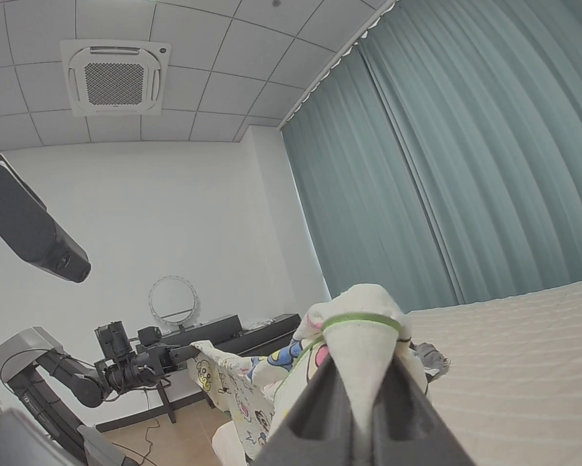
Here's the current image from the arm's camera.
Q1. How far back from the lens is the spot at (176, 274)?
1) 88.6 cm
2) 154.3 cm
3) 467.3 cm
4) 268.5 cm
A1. 4)

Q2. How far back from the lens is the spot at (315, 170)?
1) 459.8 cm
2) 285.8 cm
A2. 2)

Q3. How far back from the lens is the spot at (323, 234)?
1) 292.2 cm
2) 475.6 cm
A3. 1)

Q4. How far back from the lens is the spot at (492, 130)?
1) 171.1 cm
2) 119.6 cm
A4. 2)

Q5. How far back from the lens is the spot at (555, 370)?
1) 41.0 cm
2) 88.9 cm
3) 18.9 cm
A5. 1)

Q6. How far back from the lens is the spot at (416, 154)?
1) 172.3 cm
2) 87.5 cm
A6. 1)

